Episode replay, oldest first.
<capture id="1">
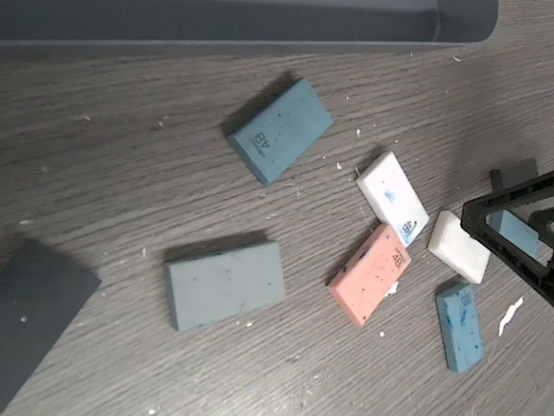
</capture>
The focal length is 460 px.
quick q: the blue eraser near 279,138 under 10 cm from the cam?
no
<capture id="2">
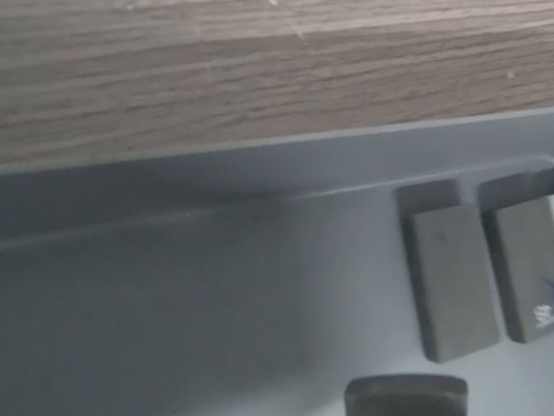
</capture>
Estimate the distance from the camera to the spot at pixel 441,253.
about 14.1 cm
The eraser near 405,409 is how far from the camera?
about 7.7 cm
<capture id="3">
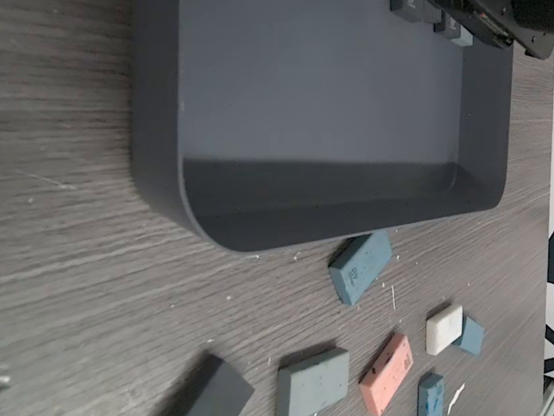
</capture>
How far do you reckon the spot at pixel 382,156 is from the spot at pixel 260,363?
about 13.2 cm
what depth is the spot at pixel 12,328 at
about 16.3 cm
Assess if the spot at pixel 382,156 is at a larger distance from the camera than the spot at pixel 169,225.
yes
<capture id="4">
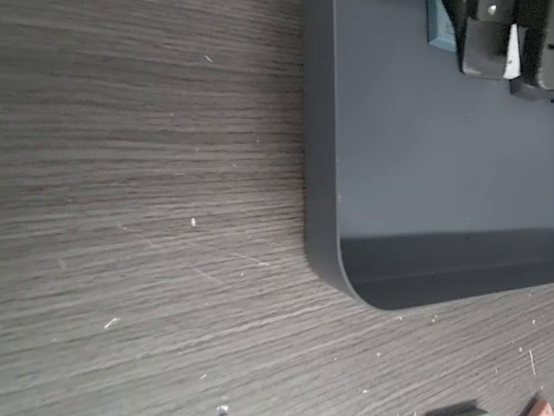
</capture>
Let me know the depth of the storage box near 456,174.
about 25.8 cm
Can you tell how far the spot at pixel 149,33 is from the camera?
about 19.6 cm
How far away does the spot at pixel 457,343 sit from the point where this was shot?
about 25.3 cm
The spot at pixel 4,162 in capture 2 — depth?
about 13.2 cm
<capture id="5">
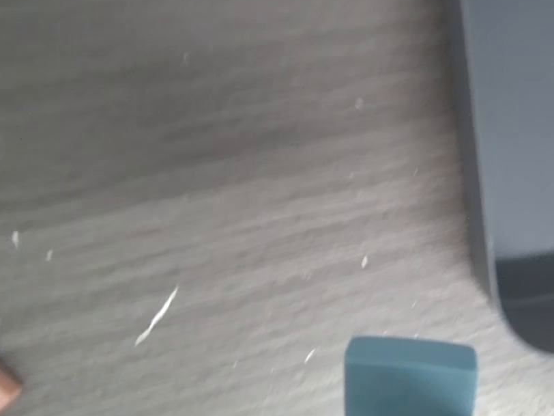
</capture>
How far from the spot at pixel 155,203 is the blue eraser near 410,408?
about 14.7 cm
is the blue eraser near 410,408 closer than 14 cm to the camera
yes
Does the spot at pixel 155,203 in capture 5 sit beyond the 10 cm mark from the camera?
yes
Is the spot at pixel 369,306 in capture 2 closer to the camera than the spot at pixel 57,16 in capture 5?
yes
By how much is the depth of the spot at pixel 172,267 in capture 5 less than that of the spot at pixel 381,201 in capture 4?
3.6 cm
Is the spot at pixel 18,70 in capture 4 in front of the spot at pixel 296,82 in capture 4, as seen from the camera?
yes
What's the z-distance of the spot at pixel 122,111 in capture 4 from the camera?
about 19.1 cm
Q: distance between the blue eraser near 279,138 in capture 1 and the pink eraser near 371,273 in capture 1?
about 7.9 cm
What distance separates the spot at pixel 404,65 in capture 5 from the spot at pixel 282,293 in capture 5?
about 10.5 cm
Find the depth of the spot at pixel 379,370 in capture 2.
about 14.1 cm
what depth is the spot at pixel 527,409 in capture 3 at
about 55.3 cm
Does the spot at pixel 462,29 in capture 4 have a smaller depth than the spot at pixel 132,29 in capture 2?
no
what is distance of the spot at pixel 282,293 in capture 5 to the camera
about 19.6 cm
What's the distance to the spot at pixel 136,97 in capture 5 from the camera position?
about 19.8 cm
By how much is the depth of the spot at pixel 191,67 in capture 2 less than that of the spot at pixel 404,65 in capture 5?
4.9 cm
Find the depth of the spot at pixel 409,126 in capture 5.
about 19.0 cm
